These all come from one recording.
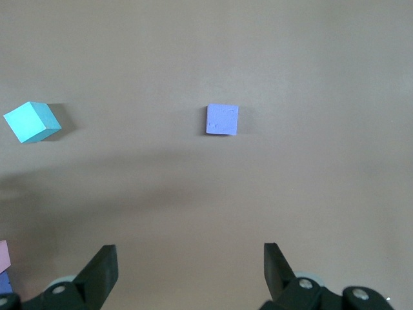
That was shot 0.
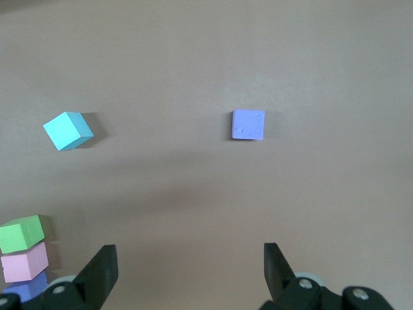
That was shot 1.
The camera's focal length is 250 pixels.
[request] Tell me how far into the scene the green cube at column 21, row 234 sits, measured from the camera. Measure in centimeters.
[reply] 53.8 cm.
